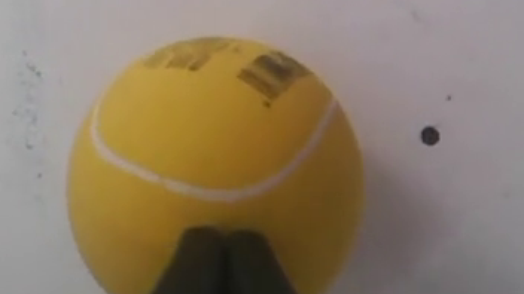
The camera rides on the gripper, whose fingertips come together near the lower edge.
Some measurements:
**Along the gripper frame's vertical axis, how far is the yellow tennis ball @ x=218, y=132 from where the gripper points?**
Move 0.023 m up.

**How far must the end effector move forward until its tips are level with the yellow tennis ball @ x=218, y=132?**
0.012 m or so.

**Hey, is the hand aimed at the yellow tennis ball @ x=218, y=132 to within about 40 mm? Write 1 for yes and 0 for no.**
1

